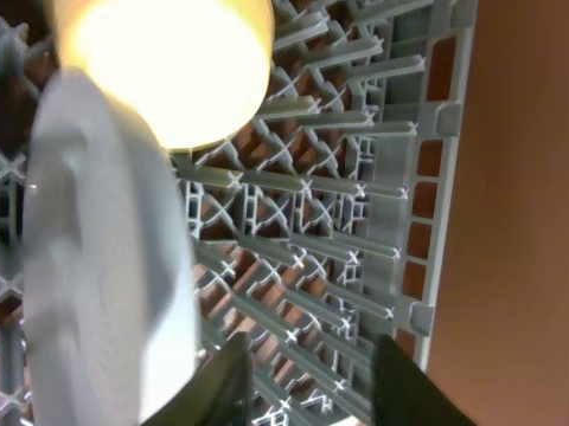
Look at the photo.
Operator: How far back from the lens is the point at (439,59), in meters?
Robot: 0.349 m
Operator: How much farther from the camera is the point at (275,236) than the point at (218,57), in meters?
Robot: 0.157 m
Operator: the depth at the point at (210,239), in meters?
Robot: 0.306 m
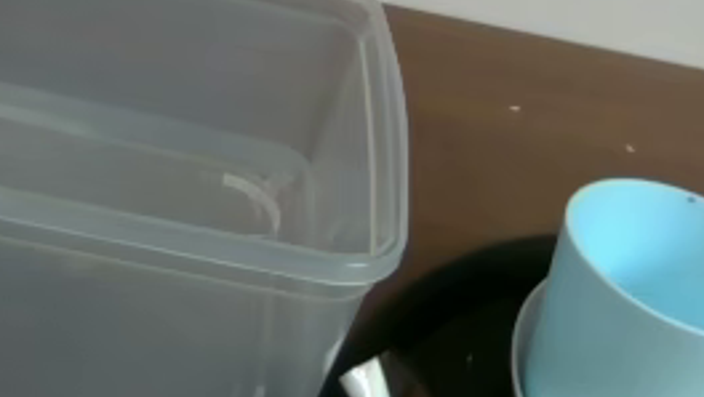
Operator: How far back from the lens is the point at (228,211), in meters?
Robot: 0.387 m
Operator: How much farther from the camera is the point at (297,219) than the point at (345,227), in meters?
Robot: 0.094 m
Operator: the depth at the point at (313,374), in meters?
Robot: 0.253 m
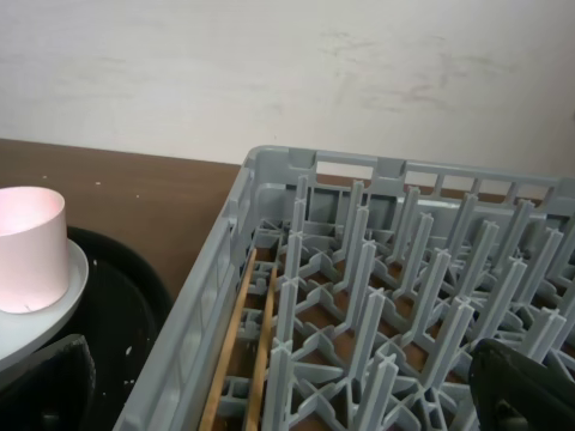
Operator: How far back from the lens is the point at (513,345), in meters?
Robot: 0.309 m
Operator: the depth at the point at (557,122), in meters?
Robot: 0.554 m
